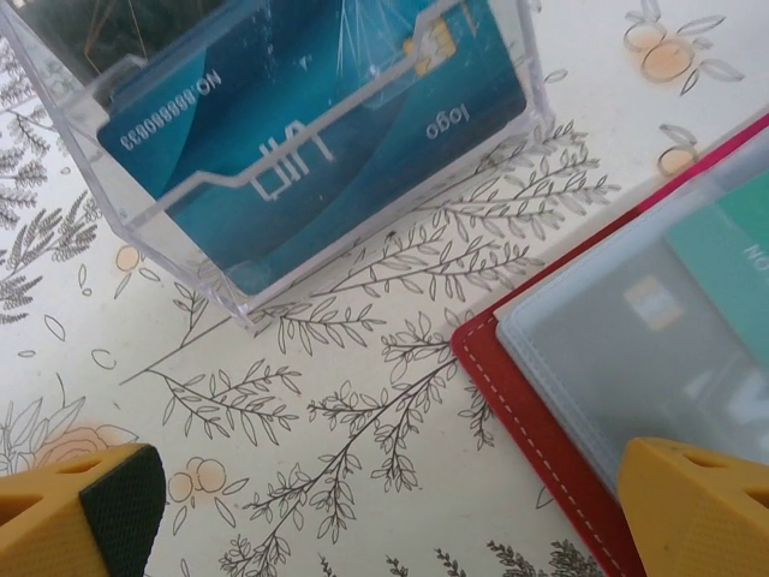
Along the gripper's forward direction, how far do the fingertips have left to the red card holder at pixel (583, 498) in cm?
0.8 centimetres
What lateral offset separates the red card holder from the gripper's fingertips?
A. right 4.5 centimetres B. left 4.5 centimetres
A.
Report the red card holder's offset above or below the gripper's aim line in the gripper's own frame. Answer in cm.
down 1.8 centimetres
